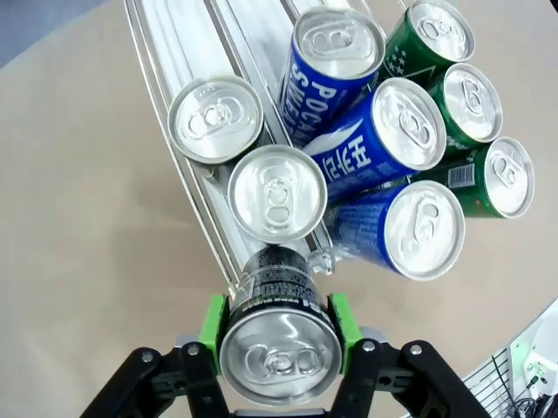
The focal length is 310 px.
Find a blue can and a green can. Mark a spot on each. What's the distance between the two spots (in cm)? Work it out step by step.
Blue can: at (390, 138), depth: about 14.9 cm
Green can: at (491, 178), depth: about 16.1 cm
Difference in the image plane: about 7.5 cm
Depth difference = 16.1 - 14.9 = 1.2 cm
Distance = sqrt(difference in the image plane^2 + depth difference^2) = sqrt(7.5^2 + 1.2^2) = 7.6 cm
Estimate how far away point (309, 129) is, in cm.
23.1
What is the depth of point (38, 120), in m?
0.266
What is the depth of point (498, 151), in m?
0.162
